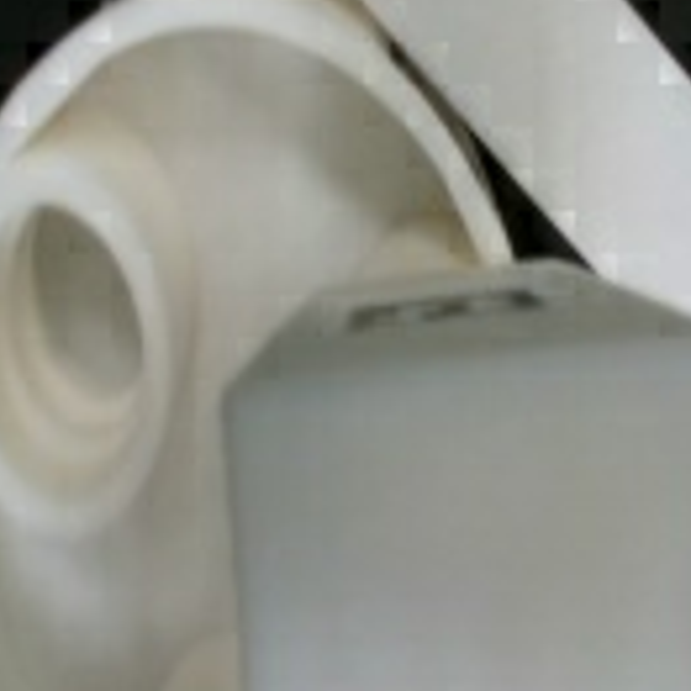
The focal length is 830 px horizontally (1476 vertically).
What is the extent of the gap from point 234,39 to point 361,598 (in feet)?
0.280

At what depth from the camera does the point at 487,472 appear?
6.4 centimetres

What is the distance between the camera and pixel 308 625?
0.220 ft

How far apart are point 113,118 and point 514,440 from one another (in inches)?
3.69

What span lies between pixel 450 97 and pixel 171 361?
48mm

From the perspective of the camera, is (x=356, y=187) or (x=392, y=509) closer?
(x=392, y=509)

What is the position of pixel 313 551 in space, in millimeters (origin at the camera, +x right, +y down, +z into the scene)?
(-2, 9, 66)

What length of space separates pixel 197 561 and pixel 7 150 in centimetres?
5.4

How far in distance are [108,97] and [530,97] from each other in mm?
67

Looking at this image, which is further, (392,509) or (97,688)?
(97,688)

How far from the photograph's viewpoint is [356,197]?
14.3cm

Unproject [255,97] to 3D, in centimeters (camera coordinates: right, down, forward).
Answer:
(-1.5, -2.3, 14.2)

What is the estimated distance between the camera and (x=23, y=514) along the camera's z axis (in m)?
0.135

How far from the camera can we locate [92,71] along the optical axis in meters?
0.134

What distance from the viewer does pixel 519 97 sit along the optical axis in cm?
11.8

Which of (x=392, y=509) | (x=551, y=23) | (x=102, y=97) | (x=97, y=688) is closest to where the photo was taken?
(x=392, y=509)

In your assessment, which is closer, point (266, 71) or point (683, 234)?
point (683, 234)

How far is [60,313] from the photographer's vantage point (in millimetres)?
155

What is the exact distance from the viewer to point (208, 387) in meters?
0.151

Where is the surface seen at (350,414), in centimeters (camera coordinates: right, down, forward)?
(0.0, 0.3, 6.4)

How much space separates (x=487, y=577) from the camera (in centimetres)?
6.6

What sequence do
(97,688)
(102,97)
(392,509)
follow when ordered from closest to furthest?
1. (392,509)
2. (102,97)
3. (97,688)
